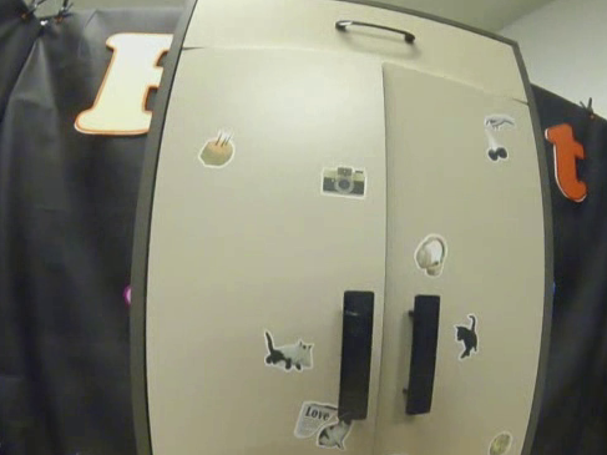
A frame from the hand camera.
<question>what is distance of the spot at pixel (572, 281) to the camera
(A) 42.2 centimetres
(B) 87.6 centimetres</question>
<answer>(B) 87.6 centimetres</answer>
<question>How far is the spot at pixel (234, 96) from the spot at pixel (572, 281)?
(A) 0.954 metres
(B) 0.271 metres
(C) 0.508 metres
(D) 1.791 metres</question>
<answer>(A) 0.954 metres</answer>
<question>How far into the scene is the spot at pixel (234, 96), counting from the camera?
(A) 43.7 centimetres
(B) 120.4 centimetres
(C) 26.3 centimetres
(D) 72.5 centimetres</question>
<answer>(A) 43.7 centimetres</answer>
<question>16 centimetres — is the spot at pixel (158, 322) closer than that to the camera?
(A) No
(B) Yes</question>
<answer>(A) No</answer>
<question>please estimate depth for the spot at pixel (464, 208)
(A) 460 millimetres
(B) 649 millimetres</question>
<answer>(A) 460 millimetres</answer>
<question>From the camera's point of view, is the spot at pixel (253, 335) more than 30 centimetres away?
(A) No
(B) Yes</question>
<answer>(B) Yes</answer>
